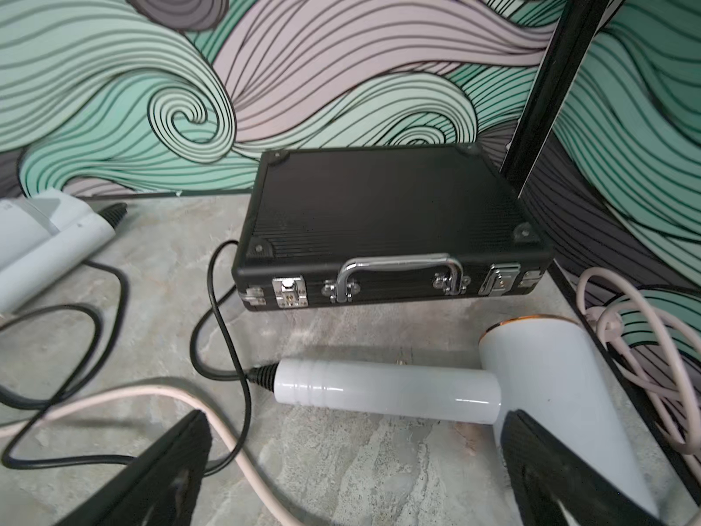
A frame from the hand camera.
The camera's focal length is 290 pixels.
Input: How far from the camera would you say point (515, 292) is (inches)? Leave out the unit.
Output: 11.8
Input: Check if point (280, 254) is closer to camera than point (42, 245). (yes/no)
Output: Yes.
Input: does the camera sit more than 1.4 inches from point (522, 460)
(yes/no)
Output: Yes.
